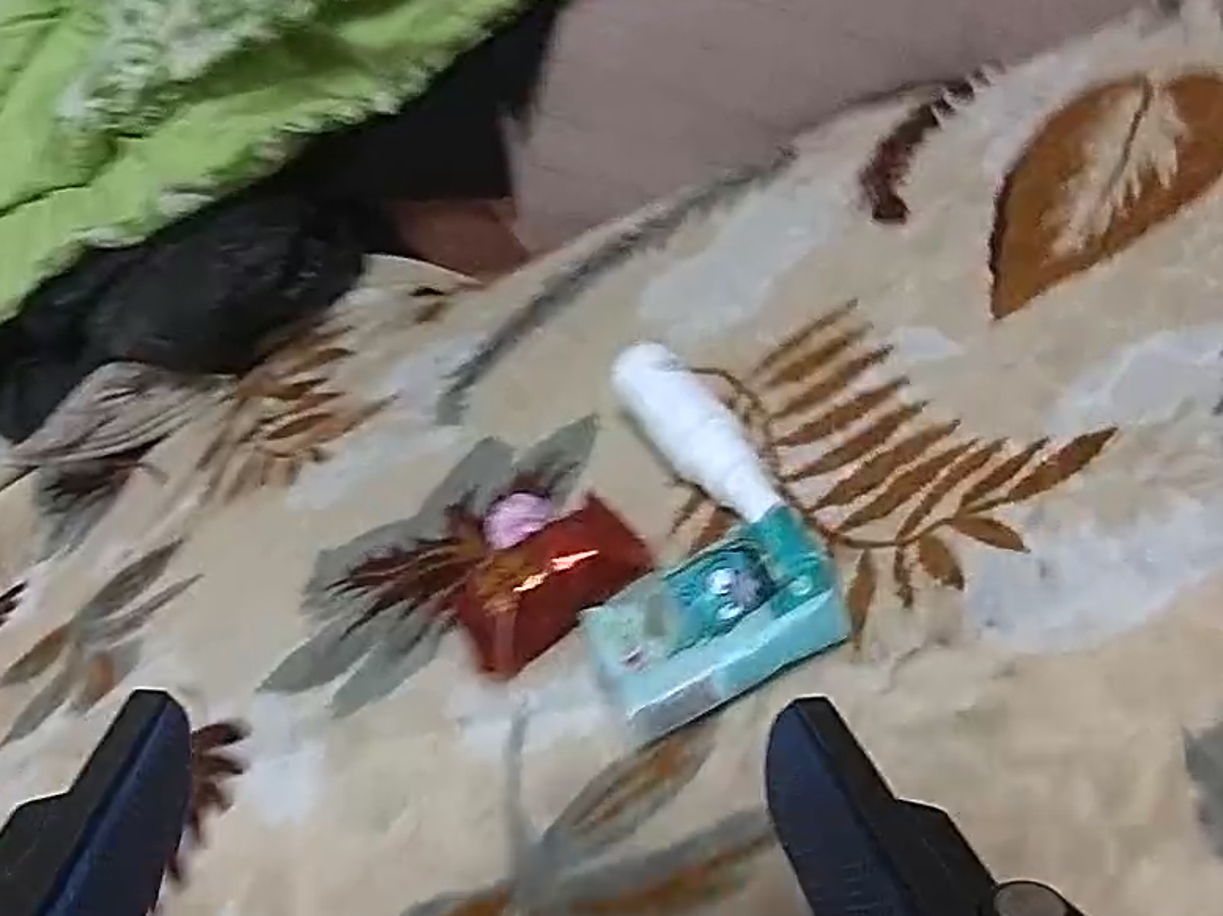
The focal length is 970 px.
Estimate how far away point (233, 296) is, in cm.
59.6
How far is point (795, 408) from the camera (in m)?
0.35
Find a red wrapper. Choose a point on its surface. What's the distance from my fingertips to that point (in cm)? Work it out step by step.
Where the fingertips would meet: at (485, 718), depth ≈ 12.9 cm
Red wrapper: at (524, 597), depth ≈ 33.5 cm
Forward = object depth - fingertip depth = 33.5 - 12.9 = 20.6 cm
Right of the fingertips ≈ 1.5 cm
Down from the fingertips ≈ 1.4 cm
Distance = √(forward² + right² + down²) = √(20.6² + 1.5² + 1.4²) = 20.7 cm
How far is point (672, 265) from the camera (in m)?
0.47
